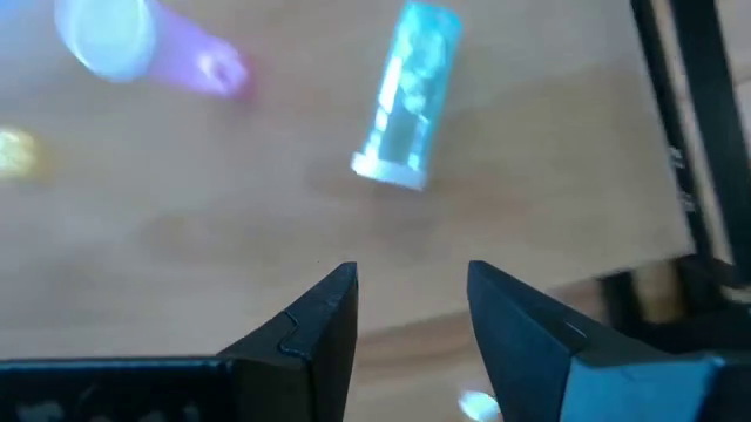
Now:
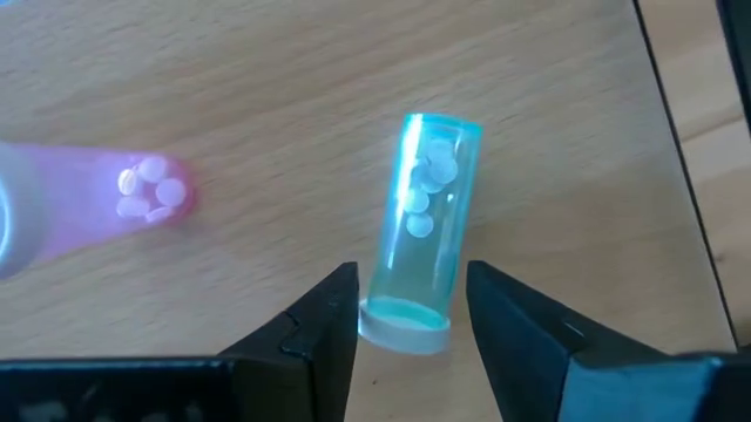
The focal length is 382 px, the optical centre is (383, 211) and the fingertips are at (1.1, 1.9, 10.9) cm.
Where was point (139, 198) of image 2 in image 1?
[214, 77]
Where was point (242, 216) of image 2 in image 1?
[286, 96]
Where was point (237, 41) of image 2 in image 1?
out of view
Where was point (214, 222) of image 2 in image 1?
[266, 102]
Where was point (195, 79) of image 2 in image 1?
out of view
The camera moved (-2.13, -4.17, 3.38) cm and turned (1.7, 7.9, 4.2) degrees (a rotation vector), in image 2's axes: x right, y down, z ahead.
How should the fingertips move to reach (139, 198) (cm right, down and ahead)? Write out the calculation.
In image 1: (214, 77)
Lens distortion: small
Without the rotation = (214, 77) rotated by (-1.7, -7.9, -4.2) degrees = (139, 95)
Disparity in y = 95 - 198 = -103 px
Pixels from centre = 95 - 211 = -116 px
Depth = (focal length · move down - pixels from centre · move ahead) / disparity = (382 · (-4.17) - (-116) · 3.38) / (-103) = (-1592.94 - (-392.08)) / (-103) = -1200.86 / (-103) = 11.7 cm
Right of the camera = (x - centre x) · depth / focal length = (139 - 383) · 11.7 / 382 = -7.5 cm
Down from the camera = (y - centre y) · depth / focal length = (198 - 211) · 11.7 / 382 = -0.4 cm
Offset = (right, down, depth) - fingertips = (-7.5, -0.4, 11.7) - (1.1, 1.9, 10.9) = (-8.6, -2.3, 0.8) cm
Would the fingertips close on that exact spot? no
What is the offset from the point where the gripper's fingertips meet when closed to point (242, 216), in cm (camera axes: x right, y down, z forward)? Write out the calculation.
In image 1: (286, 96)
Lens distortion: small
Without the rotation = (286, 96) rotated by (-1.7, -7.9, -4.2) degrees = (220, 113)
Disparity in y = 113 - 216 = -103 px
Pixels from centre = 113 - 211 = -98 px
Depth = (focal length · move down - pixels from centre · move ahead) / disparity = (382 · (-4.17) - (-98) · 3.38) / (-103) = (-1592.94 - (-331.24)) / (-103) = -1261.7 / (-103) = 12.2 cm
Right of the camera = (x - centre x) · depth / focal length = (242 - 383) · 12.2 / 382 = -4.5 cm
Down from the camera = (y - centre y) · depth / focal length = (216 - 211) · 12.2 / 382 = 0.2 cm
Offset = (right, down, depth) - fingertips = (-4.5, 0.2, 12.2) - (1.1, 1.9, 10.9) = (-5.6, -1.7, 1.3) cm
Would the fingertips close on that exact spot? no
